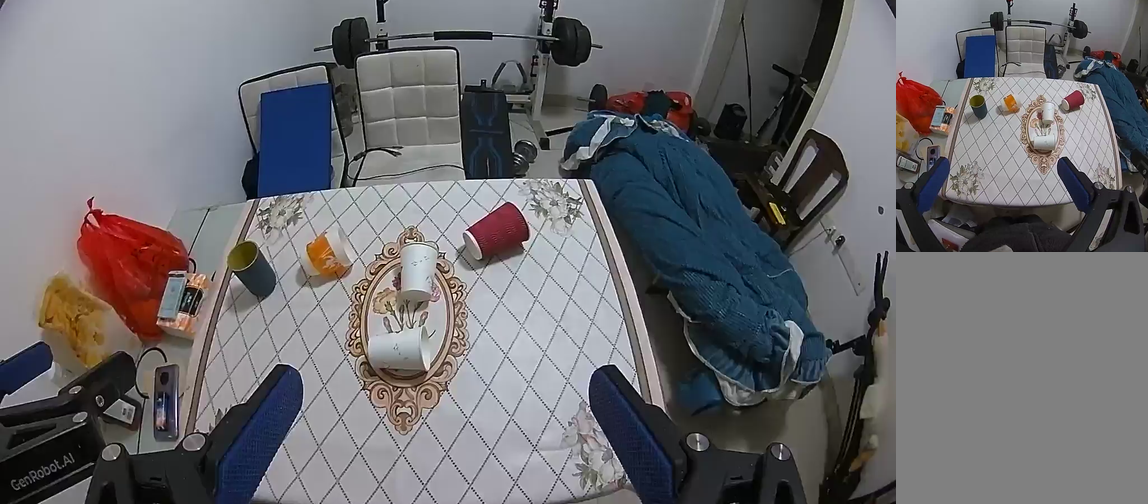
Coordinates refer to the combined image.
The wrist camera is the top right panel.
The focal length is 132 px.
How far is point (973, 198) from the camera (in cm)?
45.5
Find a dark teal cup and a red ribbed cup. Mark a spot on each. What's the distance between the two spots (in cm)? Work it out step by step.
Dark teal cup: pixel (978, 105), depth ≈ 60.6 cm
Red ribbed cup: pixel (1073, 100), depth ≈ 58.8 cm
Gap in the image plane ≈ 46.8 cm
Depth gap = 60.6 − 58.8 = 1.8 cm
Total distance = √(gap in the image plane² + depth gap²) = √(46.8² + 1.8²) = 46.8 cm
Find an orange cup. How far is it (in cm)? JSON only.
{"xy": [1011, 102], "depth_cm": 60.2}
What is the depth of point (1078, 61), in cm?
200.5
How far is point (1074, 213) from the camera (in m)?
0.875
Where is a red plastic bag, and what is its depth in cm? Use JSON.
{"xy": [916, 104], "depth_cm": 53.6}
